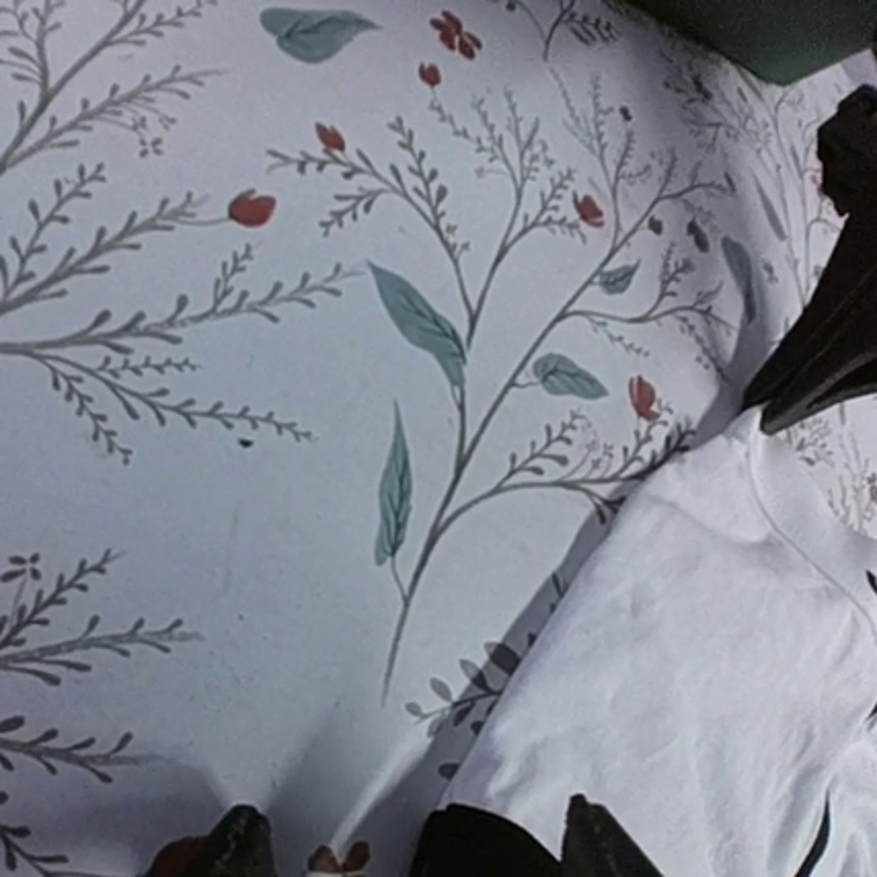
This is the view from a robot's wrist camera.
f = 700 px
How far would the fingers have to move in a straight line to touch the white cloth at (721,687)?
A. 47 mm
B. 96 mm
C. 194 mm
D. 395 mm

B.

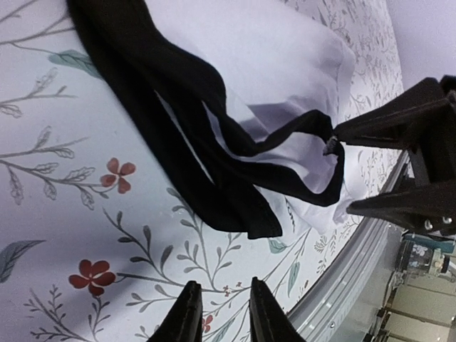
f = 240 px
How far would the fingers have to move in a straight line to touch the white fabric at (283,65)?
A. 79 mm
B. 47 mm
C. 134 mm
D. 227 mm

C.

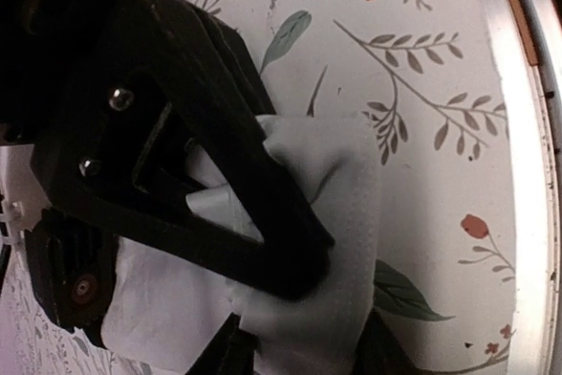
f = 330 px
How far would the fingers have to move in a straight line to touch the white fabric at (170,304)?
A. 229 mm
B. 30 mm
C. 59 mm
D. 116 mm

C.

